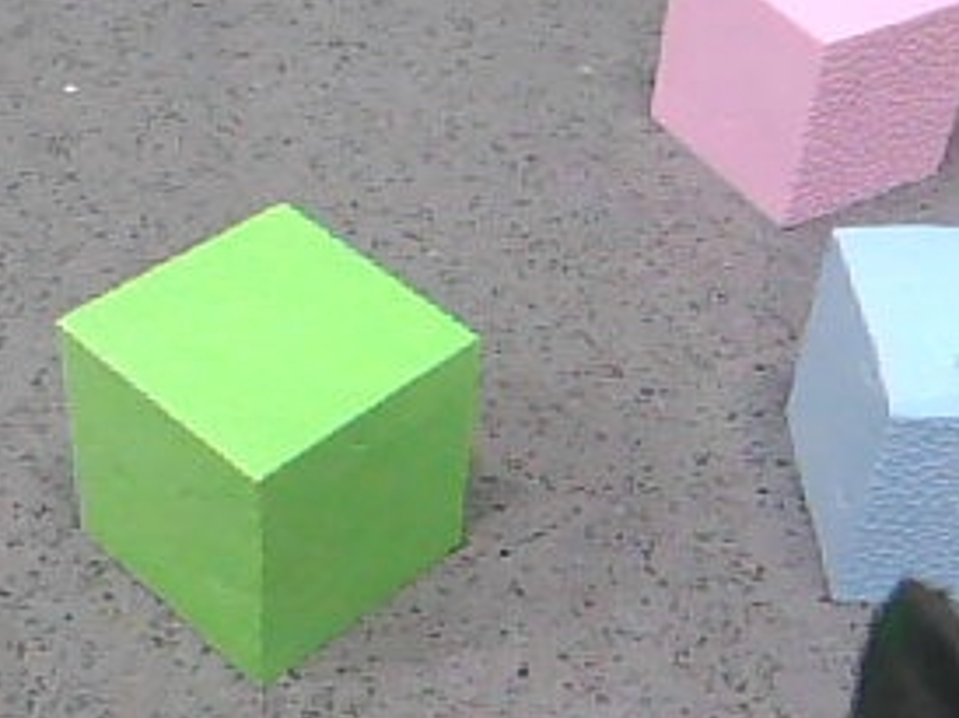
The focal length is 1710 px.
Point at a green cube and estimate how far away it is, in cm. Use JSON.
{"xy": [274, 404], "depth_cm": 32.7}
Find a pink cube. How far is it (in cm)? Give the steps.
Location: (817, 43)
Opposite edges: (665, 11), (958, 104)
Span in the image = sqrt((958 - 665)**2 + (104 - 11)**2) = 307 px
Real span ~ 8.6 cm
Distance = focal length * real span / span in the image = 1710 * 8.6 / 307 = 47.9 cm
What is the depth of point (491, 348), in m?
0.437
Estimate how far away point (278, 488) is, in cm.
31.9
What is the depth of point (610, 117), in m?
0.516
